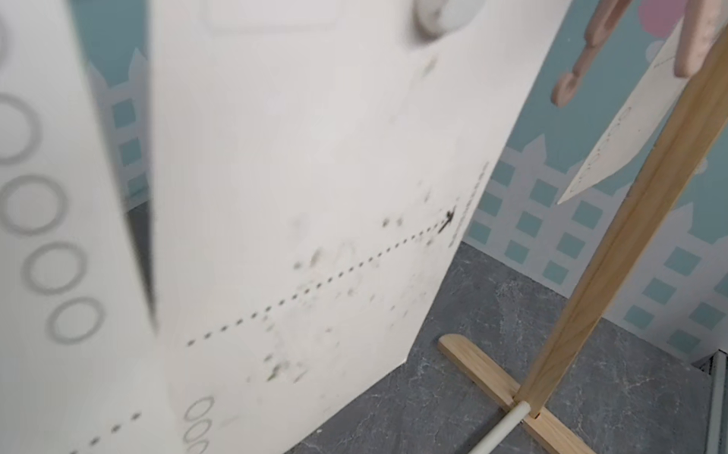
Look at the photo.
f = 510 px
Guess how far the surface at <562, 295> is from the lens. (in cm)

66.5 cm

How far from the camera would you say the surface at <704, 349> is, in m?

0.640 m

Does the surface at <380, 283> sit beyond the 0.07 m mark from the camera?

yes

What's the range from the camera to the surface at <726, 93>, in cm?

28.5 cm

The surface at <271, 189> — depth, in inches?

3.4 in

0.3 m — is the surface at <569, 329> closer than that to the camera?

no

